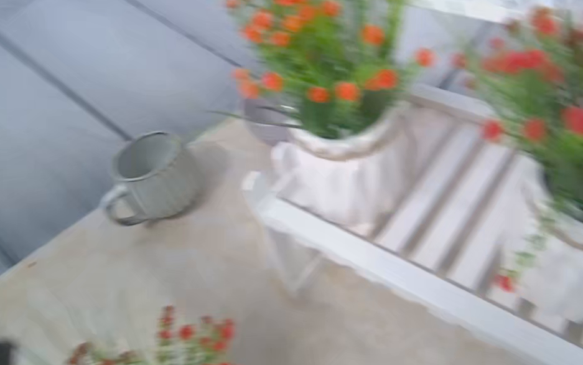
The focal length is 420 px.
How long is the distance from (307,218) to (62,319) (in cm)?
34.6

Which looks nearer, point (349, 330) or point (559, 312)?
point (559, 312)

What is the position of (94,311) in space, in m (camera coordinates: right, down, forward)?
(-0.222, 0.142, 0.514)

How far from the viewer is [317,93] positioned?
0.882 feet

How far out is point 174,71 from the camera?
674mm

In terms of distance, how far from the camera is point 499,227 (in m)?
0.300

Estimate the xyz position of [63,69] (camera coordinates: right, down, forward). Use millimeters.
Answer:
(-281, -128, 597)

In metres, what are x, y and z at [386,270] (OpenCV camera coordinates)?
(0.070, 0.061, 0.294)

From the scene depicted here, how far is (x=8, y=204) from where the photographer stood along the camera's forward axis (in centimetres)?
61.8

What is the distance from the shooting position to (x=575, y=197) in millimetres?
204

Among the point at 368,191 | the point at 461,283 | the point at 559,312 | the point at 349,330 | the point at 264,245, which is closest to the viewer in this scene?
the point at 559,312

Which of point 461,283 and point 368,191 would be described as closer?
point 461,283

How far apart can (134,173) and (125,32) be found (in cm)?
18.4

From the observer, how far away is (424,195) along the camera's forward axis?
0.341m

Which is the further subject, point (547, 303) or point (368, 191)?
point (368, 191)

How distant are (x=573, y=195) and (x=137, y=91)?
594mm

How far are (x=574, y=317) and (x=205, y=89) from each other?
606 mm

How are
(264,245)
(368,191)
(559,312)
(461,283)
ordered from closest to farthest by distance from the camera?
(559,312) < (461,283) < (368,191) < (264,245)

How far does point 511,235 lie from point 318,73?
0.586 feet

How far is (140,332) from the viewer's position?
47.9cm

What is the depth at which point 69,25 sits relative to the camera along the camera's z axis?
58.6 centimetres

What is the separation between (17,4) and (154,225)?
0.276 metres

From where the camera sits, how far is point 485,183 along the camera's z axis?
0.331 metres
